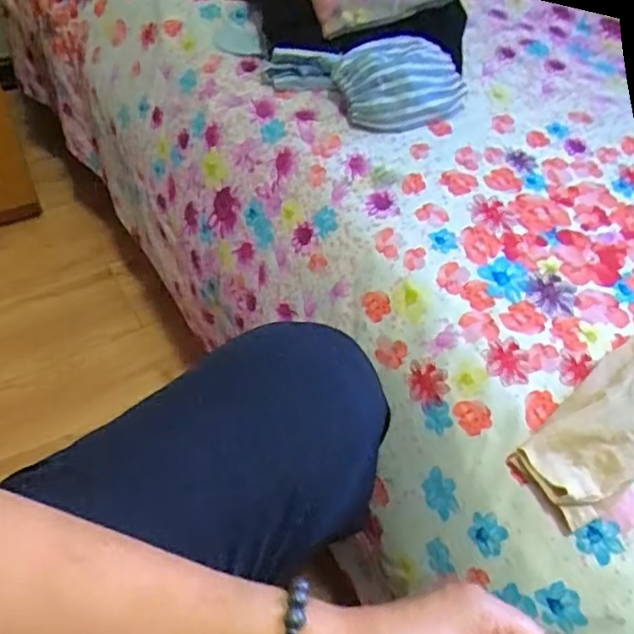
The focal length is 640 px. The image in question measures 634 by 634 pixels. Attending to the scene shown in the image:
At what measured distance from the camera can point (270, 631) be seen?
29.7cm

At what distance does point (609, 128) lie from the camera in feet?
2.075

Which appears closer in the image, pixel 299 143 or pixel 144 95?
pixel 299 143

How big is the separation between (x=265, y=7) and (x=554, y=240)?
359mm

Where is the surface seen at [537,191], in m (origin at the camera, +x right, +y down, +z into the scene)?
(0.200, -0.114, 0.578)

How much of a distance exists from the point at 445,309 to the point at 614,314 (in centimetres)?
13.2

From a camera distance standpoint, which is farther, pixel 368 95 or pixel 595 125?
pixel 595 125

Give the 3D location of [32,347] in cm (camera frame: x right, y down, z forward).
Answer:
(-45.0, 4.7, 100.7)

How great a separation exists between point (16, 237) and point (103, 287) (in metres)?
0.198

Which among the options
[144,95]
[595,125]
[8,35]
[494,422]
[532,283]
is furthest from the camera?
[8,35]

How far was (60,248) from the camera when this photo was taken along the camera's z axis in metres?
1.130

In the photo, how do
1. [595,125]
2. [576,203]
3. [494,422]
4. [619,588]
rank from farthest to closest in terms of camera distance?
[595,125]
[576,203]
[494,422]
[619,588]

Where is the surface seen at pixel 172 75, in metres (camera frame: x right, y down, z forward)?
(-0.156, -0.260, 0.685)

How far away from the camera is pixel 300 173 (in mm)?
592

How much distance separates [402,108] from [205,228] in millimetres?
235

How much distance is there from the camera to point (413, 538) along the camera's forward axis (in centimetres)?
53.5

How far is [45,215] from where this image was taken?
3.623 ft

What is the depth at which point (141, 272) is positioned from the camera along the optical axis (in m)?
1.145

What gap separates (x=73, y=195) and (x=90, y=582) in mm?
1025

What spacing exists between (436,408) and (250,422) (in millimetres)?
145

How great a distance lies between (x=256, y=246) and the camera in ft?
2.017

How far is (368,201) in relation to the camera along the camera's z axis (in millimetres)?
560

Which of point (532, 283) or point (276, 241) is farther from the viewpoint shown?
point (276, 241)
